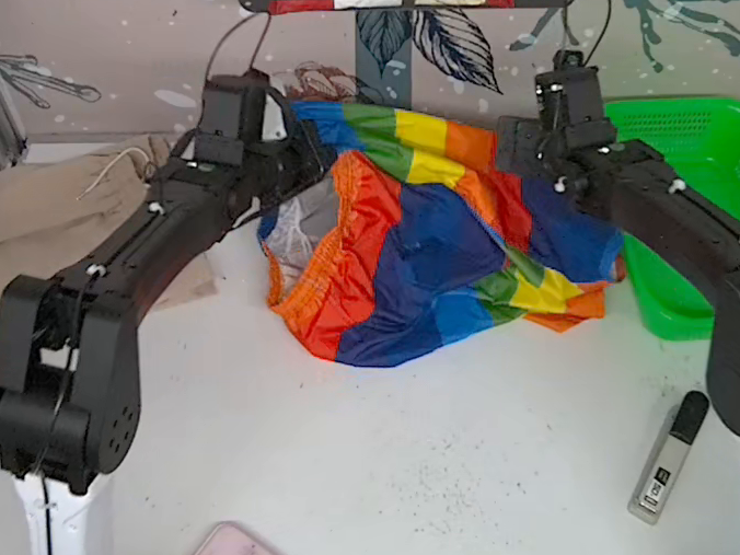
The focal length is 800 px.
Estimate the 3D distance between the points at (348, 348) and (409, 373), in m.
0.085
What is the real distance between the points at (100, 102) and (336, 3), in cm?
50.0
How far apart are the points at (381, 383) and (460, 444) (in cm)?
11.9
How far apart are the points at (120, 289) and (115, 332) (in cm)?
4.0
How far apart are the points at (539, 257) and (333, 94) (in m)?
0.432
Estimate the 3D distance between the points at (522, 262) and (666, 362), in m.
0.215
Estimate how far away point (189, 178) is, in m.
0.722
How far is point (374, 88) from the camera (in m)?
1.247
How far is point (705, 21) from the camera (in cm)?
116.0
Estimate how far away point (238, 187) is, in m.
0.734
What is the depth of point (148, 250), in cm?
61.4
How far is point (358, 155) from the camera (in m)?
0.999
